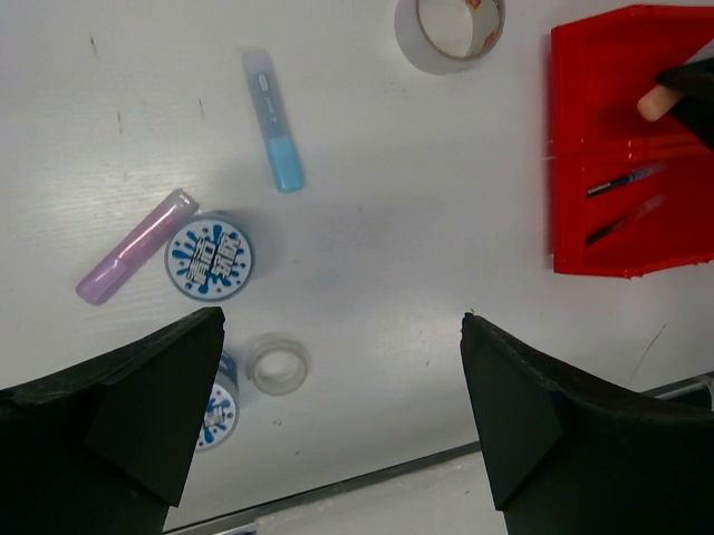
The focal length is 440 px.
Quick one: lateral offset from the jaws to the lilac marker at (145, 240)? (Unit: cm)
17.3 cm left.
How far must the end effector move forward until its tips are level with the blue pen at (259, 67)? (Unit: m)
0.283 m.
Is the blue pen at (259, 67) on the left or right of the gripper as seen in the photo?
Left.
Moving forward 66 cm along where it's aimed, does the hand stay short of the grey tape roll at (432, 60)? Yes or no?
No.
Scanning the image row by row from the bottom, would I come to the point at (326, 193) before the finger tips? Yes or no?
No.
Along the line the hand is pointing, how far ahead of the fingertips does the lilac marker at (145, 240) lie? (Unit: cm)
16.9 cm.
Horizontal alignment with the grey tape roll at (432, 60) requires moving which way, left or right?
Right.
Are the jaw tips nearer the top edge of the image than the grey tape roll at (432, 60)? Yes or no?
No.
